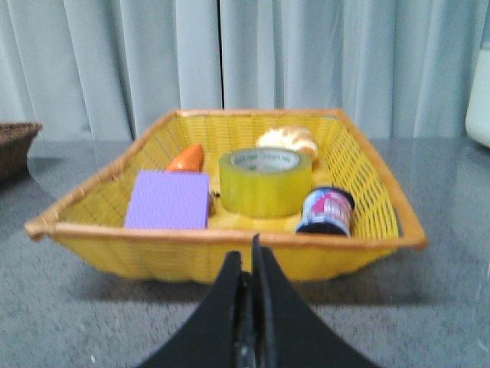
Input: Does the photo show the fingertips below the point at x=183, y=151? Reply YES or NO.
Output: YES.
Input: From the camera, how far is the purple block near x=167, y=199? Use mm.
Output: I'd estimate 301 mm.
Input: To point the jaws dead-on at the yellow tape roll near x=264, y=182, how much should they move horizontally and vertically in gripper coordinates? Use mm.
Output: You'd move 18 mm to the right and 77 mm down.
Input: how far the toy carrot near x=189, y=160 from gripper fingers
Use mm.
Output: Distance is 398 mm.
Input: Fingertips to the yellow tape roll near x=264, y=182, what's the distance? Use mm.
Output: Distance is 288 mm.
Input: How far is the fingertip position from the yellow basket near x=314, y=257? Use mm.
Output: 168 mm.
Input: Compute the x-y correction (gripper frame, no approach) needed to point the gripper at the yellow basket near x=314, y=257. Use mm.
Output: The in-plane displacement from the gripper axis to the yellow basket near x=314, y=257 amounts to 48 mm to the right and 81 mm down.
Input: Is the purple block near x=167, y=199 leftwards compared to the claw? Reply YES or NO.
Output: YES
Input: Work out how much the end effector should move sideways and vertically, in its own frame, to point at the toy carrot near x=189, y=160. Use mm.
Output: The alignment correction needed for the toy carrot near x=189, y=160 in the tool frame is 77 mm to the left and 88 mm down.
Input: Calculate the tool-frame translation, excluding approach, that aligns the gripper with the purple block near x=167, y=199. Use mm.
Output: The sideways and vertical offset from the gripper's axis to the purple block near x=167, y=199 is 65 mm to the left and 53 mm down.
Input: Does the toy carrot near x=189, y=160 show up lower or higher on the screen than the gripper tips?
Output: The toy carrot near x=189, y=160 is higher in the photo.
